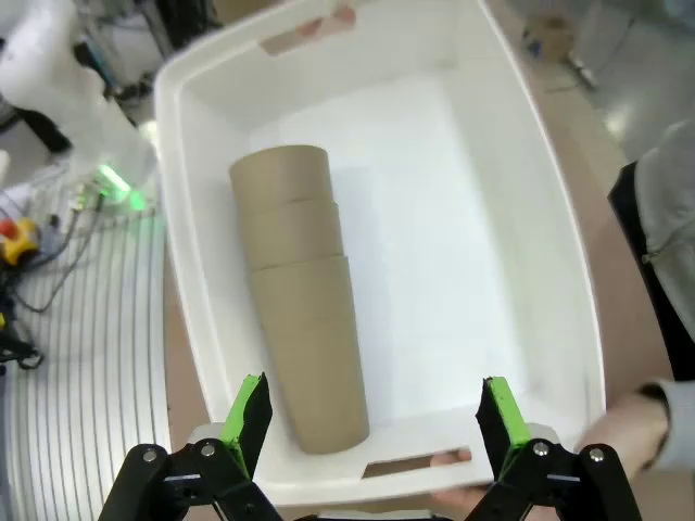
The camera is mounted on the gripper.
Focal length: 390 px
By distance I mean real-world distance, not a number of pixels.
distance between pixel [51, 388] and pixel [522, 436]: 0.749 metres
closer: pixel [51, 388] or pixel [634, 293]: Pixel [634, 293]
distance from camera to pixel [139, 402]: 0.526 metres
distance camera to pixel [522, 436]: 0.095 metres
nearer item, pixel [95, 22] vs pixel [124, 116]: Pixel [124, 116]
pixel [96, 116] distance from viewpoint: 0.535 metres
